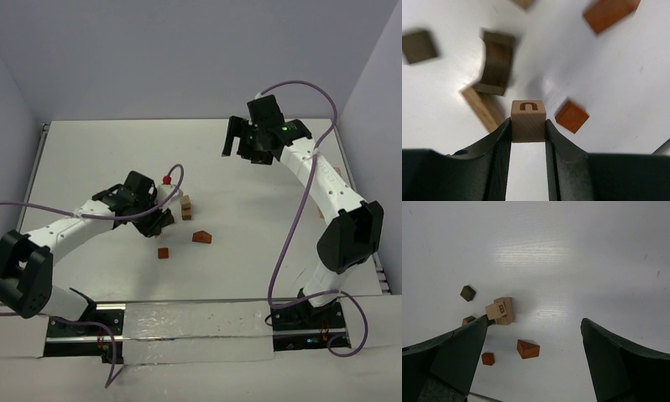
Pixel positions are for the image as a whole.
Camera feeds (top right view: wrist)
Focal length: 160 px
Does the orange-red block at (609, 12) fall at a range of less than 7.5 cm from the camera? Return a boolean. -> False
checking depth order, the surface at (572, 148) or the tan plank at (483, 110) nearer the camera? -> The surface at (572, 148).
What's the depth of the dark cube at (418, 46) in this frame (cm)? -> It's about 16.1 cm away.
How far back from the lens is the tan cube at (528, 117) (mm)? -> Roughly 135 mm from the viewpoint.
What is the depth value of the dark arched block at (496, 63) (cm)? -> I'd estimate 16.9 cm.
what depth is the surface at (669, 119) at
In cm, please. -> Maybe 22.0 cm.
